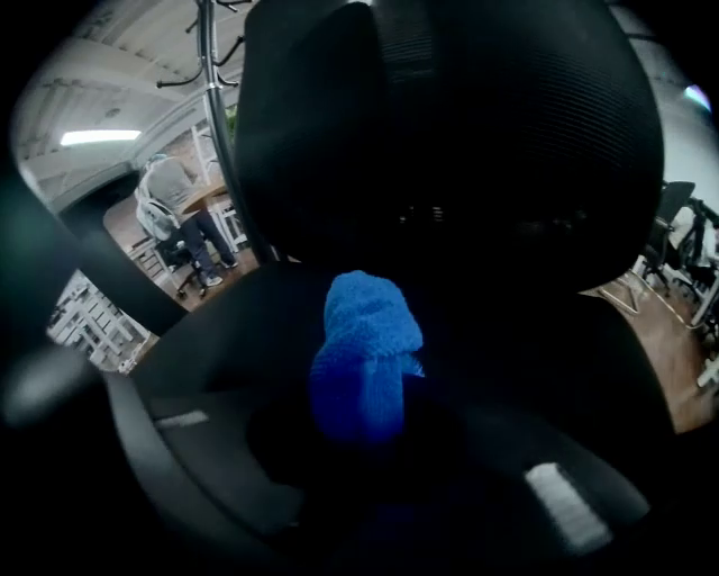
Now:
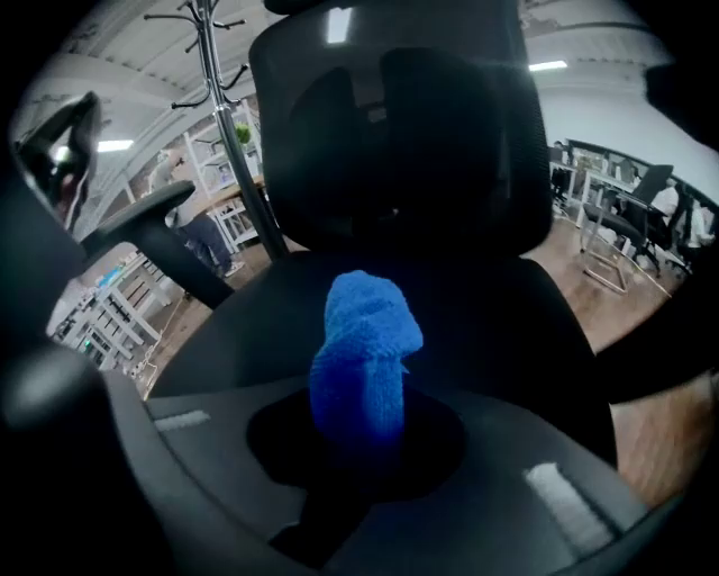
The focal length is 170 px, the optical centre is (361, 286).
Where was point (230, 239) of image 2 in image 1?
[230, 237]
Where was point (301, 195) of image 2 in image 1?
[278, 180]
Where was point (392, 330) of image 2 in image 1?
on the gripper
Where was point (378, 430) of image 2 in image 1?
on the gripper
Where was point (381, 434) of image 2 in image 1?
on the gripper
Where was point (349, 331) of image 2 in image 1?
on the gripper
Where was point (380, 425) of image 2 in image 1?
on the gripper
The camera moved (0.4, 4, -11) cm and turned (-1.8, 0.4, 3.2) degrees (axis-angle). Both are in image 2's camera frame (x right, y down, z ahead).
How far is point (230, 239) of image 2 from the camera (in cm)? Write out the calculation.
Match in image 1: (230, 237)
Lens distortion: too large to triangulate
Depth ≈ 229.5 cm
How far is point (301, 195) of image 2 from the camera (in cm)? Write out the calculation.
Match in image 1: (278, 180)
Lens distortion: too large to triangulate
Depth ≈ 26.4 cm
